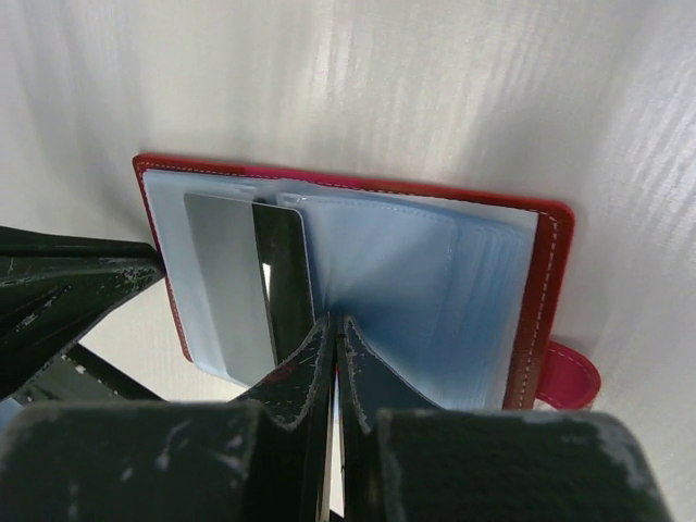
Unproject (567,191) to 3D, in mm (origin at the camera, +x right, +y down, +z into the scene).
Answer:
(53, -18, 103)

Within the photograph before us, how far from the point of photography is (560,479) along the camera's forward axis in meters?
0.031

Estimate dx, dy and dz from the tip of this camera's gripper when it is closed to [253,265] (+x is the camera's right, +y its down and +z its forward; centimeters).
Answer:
(-3.0, -2.0, 0.4)

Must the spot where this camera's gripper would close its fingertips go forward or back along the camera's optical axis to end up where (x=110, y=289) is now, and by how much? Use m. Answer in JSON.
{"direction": "forward", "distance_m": 0.028}

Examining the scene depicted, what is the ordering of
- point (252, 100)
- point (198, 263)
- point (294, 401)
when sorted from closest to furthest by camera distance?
1. point (294, 401)
2. point (252, 100)
3. point (198, 263)

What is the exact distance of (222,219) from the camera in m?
0.151

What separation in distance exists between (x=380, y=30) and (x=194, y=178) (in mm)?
82

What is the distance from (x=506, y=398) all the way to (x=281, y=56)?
124 millimetres

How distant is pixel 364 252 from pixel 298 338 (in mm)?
47

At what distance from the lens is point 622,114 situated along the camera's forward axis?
91mm

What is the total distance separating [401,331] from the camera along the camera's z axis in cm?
13.8

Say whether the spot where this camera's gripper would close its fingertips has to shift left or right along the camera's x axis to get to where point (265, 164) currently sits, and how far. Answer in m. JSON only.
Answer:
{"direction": "left", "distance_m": 0.024}

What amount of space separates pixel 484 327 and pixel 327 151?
0.070 meters

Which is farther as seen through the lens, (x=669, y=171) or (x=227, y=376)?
(x=227, y=376)

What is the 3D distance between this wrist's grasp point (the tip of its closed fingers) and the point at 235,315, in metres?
0.046

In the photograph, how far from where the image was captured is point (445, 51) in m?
0.102

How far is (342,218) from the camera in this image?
0.428ft

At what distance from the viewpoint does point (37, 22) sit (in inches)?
6.52

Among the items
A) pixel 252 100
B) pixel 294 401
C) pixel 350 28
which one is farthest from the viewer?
pixel 252 100

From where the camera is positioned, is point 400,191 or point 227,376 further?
point 227,376

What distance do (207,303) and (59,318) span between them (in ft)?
0.193

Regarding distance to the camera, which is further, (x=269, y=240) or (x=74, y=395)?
(x=74, y=395)

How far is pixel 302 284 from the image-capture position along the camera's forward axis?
5.72 inches

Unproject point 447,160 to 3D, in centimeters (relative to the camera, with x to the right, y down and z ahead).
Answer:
(2.7, -2.8, 11.3)

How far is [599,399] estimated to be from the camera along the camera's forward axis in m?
0.122

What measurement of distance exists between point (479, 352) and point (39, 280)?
6.08 inches

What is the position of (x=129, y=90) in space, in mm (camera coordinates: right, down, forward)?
(-82, -65, 158)
